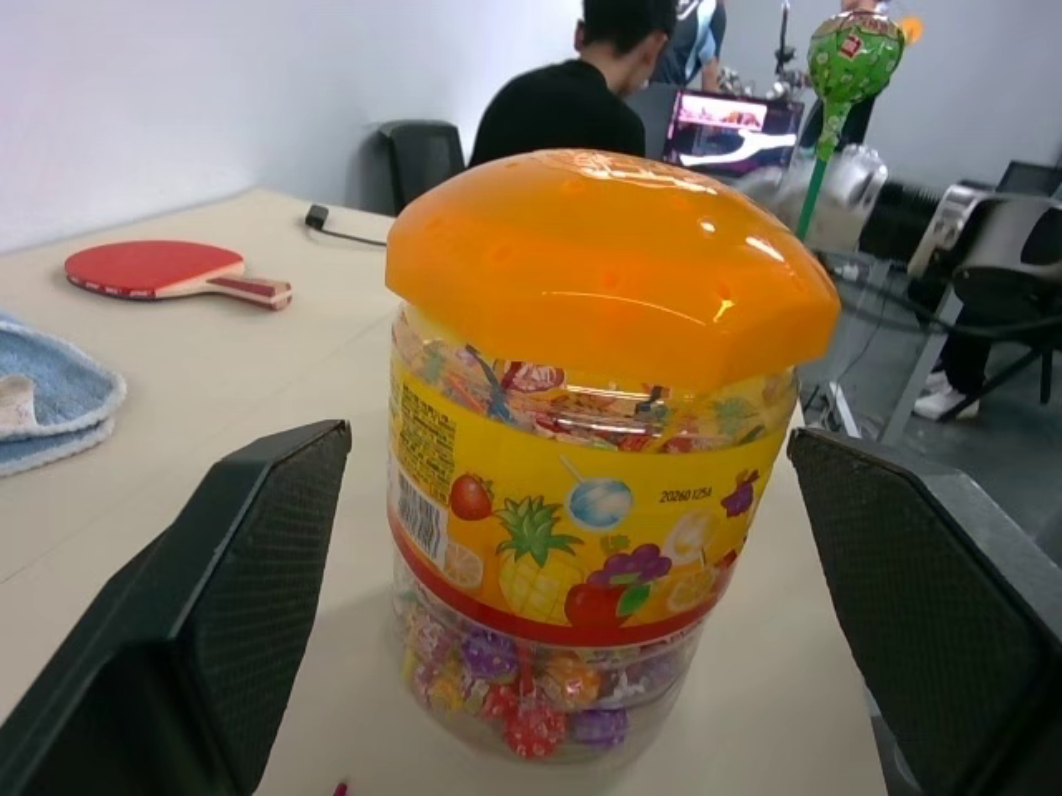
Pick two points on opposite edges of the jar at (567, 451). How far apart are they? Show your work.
Actual span ≈ 11.7 cm
Edge pixels: (392, 380), (749, 525)
Span in the image = √((749 - 392)² + (525 - 380)²) = 385 px
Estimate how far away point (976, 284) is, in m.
0.362
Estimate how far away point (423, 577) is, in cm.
21.2
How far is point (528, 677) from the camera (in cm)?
21.7
